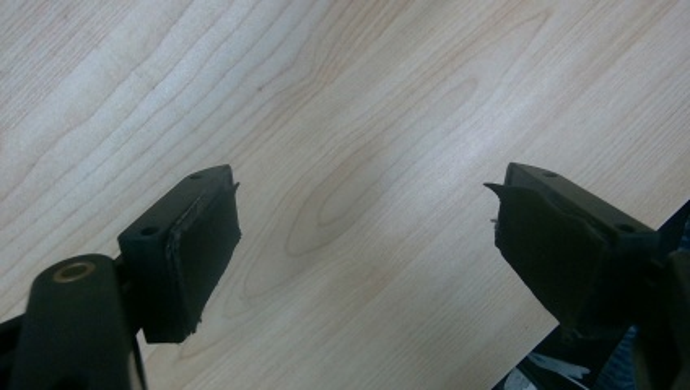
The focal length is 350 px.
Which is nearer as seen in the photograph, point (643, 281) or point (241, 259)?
point (643, 281)

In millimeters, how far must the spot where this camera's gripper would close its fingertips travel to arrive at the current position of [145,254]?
61

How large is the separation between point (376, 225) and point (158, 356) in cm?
12.7

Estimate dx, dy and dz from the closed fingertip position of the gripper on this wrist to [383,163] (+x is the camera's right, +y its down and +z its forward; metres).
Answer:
(0.014, -0.011, 0.065)

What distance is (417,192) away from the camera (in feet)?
0.58

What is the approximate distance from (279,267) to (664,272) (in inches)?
5.69

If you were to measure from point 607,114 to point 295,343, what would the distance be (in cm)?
19.8

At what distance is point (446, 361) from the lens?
0.19m

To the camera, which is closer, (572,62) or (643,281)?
(643,281)

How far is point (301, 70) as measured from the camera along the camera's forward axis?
16.6cm

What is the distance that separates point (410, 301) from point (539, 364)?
8.2 cm

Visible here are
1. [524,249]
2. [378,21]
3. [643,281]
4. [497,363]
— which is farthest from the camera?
[497,363]

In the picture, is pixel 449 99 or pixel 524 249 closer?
pixel 524 249

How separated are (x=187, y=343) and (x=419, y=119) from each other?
16.0 cm

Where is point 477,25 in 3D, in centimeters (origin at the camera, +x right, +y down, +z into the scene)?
(6.4, -8.3, 17.0)

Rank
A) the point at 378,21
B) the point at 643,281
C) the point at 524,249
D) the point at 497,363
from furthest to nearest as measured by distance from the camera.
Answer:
1. the point at 497,363
2. the point at 378,21
3. the point at 524,249
4. the point at 643,281

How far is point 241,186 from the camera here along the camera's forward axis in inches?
6.66

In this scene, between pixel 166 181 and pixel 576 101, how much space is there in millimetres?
206

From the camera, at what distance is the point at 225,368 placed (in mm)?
178

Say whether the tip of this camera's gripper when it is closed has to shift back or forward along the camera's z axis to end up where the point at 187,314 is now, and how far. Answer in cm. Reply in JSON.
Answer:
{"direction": "back", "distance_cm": 3.2}

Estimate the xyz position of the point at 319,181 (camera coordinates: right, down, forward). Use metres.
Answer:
(-0.012, -0.007, 0.172)

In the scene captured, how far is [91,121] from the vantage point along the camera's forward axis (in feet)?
0.53

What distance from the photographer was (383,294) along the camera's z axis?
0.18 m

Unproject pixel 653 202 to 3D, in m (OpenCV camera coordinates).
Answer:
(0.163, 0.004, 0.186)

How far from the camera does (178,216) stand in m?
0.07

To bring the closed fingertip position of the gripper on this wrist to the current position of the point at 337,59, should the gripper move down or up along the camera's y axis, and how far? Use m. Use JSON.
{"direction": "up", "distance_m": 0.060}

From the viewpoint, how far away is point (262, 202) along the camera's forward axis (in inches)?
6.73
